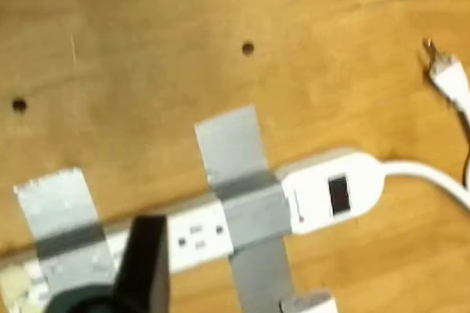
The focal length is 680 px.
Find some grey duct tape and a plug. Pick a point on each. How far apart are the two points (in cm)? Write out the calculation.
Grey duct tape: pixel (247, 188), depth ≈ 48.7 cm
Plug: pixel (449, 78), depth ≈ 49.4 cm
Offset across the image ≈ 16.8 cm
Depth offset = 49.4 - 48.7 = 0.7 cm
Distance = √(offset across the image² + depth offset²) = √(16.8² + 0.7²) = 16.8 cm
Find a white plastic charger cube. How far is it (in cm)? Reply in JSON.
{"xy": [309, 308], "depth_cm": 53.7}
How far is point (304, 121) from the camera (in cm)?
48.3
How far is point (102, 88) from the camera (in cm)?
44.0
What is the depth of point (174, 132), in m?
0.462
